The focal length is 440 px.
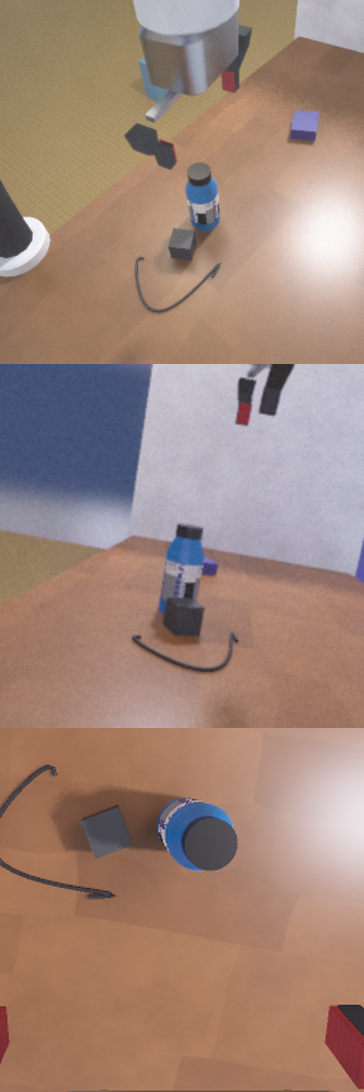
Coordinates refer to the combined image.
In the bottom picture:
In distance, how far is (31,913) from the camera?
0.346 m

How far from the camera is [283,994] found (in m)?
0.401

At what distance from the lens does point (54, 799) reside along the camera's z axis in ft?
1.057

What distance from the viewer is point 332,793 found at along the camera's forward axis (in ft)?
1.163

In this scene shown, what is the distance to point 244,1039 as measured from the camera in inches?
16.11

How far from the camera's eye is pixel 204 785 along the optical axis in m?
0.337

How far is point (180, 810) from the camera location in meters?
0.276

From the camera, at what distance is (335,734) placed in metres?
0.341

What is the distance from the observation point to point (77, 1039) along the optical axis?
385 mm
